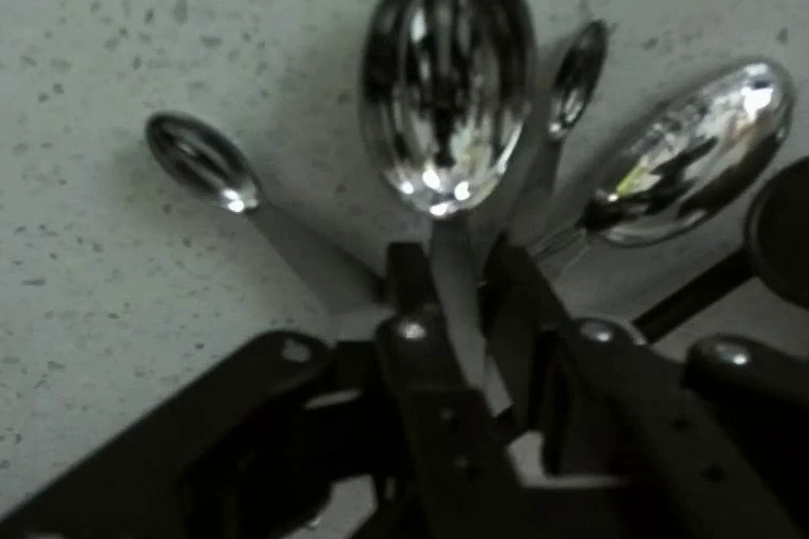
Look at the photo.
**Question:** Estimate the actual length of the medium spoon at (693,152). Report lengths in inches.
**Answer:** around 1.8 inches

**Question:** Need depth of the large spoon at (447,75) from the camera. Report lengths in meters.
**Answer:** around 0.135 meters

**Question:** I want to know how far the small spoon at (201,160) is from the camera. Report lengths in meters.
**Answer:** around 0.144 meters

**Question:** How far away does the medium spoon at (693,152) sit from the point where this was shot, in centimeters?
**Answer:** around 15.3 centimeters

